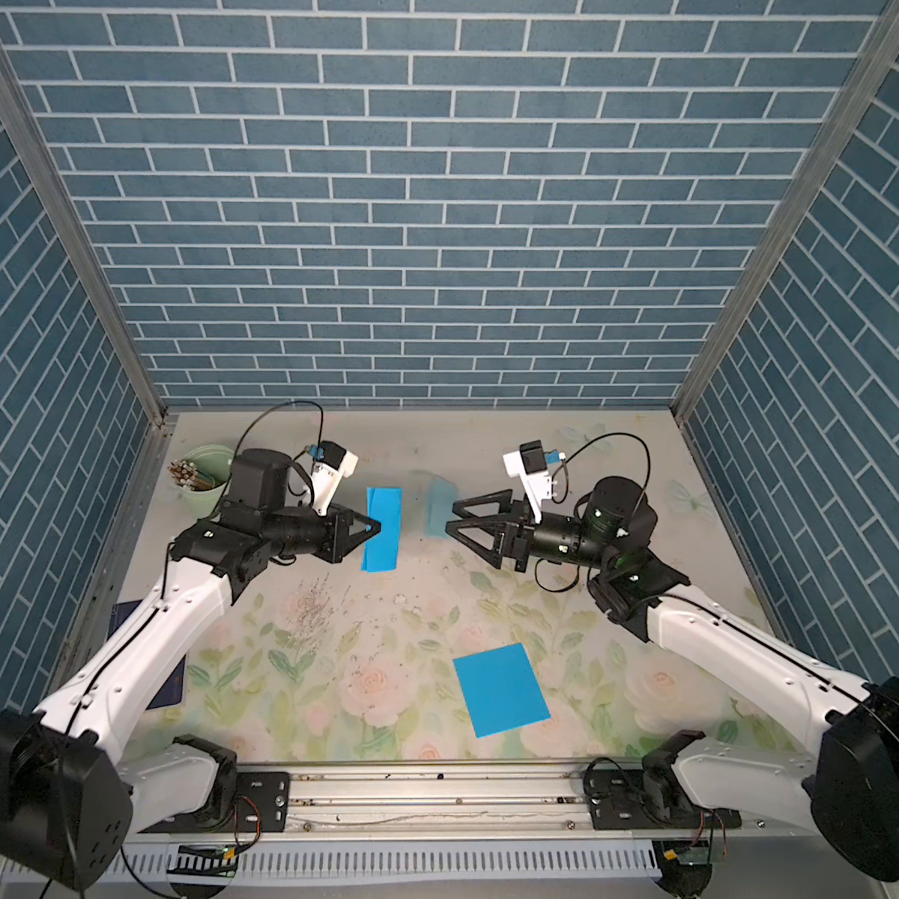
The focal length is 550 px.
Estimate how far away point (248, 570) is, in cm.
57.1
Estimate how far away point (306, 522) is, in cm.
67.1
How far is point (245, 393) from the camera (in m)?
1.241
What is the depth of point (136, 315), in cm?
108.2
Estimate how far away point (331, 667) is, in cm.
87.1
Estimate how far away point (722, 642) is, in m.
0.520
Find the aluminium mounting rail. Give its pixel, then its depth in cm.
(533, 799), 77.1 cm
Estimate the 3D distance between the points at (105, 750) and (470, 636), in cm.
60.5
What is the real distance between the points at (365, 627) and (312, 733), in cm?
17.8
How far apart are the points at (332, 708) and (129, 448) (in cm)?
70.3
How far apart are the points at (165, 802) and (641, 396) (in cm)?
115.0
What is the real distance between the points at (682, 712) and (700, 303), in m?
0.738
